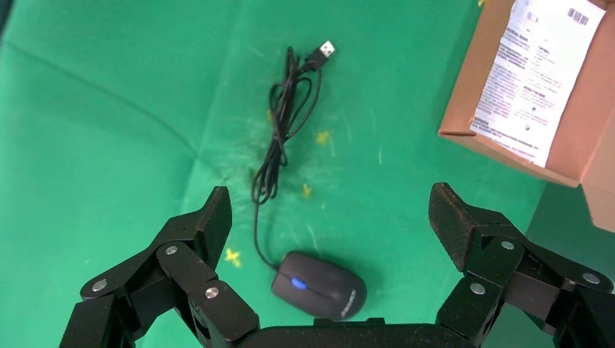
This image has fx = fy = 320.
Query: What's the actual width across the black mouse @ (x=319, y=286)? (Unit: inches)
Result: 2.3 inches
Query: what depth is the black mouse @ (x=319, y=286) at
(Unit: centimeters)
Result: 33.1 centimeters
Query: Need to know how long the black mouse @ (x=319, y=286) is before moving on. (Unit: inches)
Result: 4.0 inches
